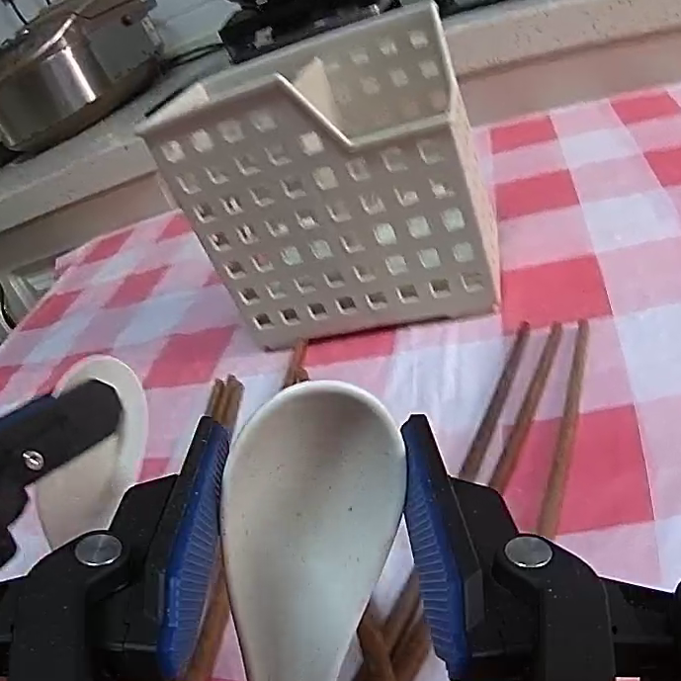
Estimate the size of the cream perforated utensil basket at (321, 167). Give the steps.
True span ≈ 16.3 cm
Edge pixels: (282, 50), (360, 329)
Span in pixels = √((360 − 282)² + (329 − 50)²) = 290 px
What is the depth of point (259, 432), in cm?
13.3
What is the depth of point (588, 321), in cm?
27.0
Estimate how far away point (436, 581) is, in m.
0.078
